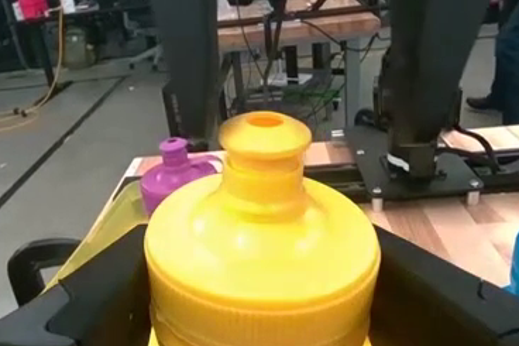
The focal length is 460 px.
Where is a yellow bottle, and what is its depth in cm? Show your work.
Pixel: (261, 245)
Opposite edges: (147, 258), (378, 258)
Span in the image = 378 - 147 = 231 px
True span ≈ 4.1 cm
Distance = focal length * true span / span in the image = 460 * 4.1 / 231 = 8.2 cm
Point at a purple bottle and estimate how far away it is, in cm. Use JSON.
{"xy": [182, 168], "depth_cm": 26.8}
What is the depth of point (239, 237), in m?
0.078
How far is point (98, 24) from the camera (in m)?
4.755
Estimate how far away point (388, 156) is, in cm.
56.2
